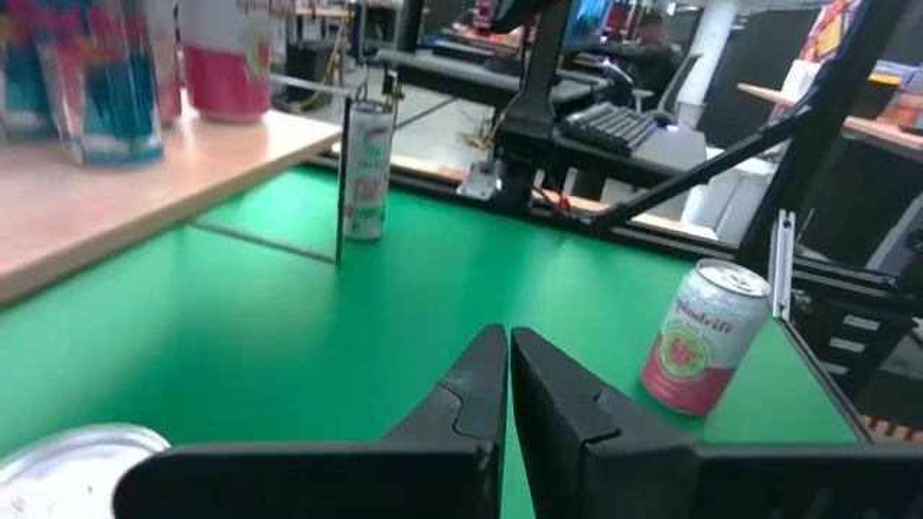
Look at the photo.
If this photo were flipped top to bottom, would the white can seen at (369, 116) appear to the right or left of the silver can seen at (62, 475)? right
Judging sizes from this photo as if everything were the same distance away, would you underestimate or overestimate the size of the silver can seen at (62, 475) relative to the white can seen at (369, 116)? overestimate
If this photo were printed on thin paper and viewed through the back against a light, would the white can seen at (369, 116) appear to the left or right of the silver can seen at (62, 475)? left
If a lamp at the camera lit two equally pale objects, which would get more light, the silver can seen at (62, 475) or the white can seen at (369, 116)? the silver can
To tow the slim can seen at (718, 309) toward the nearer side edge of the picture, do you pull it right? yes
